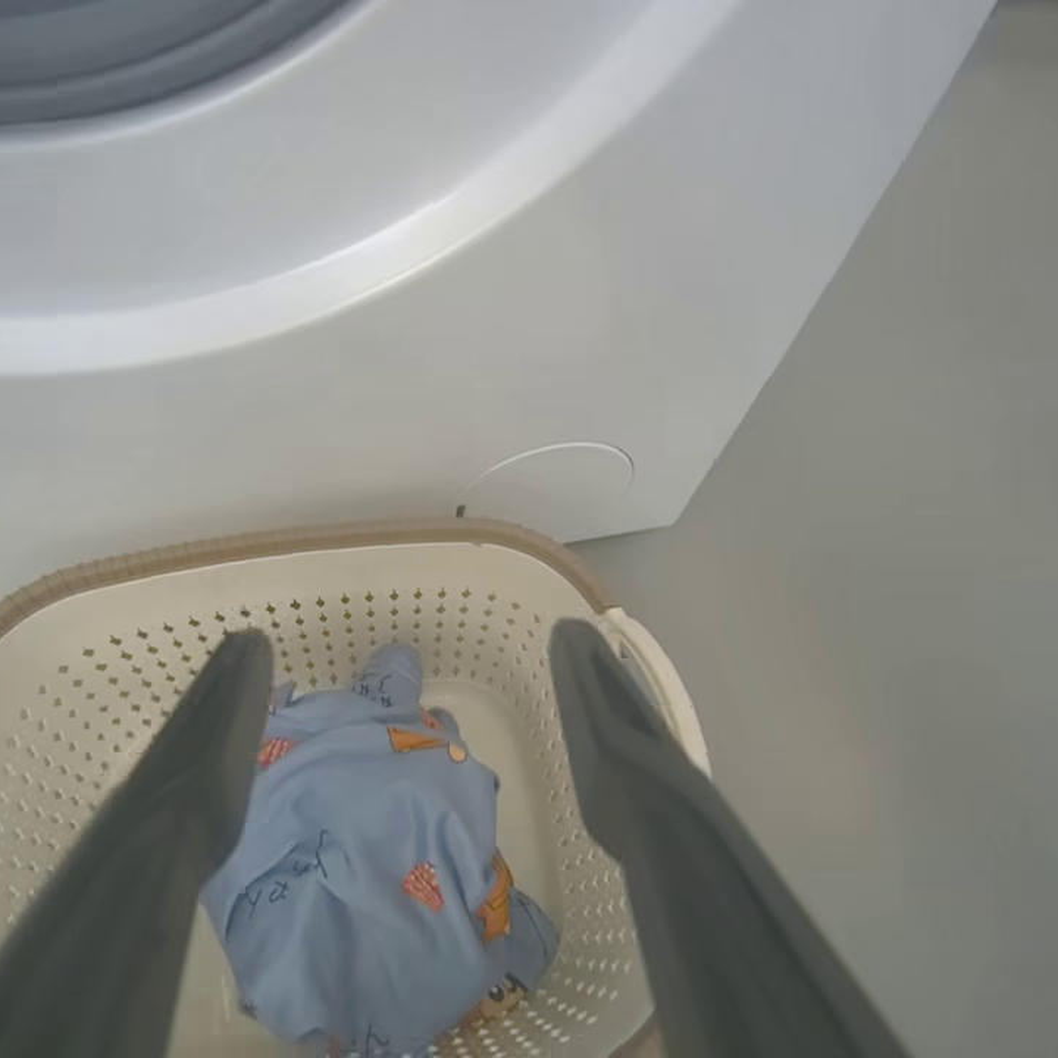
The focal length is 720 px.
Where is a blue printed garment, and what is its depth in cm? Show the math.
Pixel: (391, 945)
Edge pixels: (213, 924), (494, 811)
Apparent size = sqrt((494 - 213)^2 + (924 - 811)^2) = 303 px
Real size: about 11.3 cm
Distance from the camera = focal length * real size / apparent size = 720 * 11.3 / 303 = 26.9 cm
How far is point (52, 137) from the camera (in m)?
0.199
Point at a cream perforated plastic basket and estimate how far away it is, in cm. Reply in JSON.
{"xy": [58, 688], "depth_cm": 31.8}
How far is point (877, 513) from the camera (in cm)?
50.4
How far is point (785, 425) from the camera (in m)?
0.543
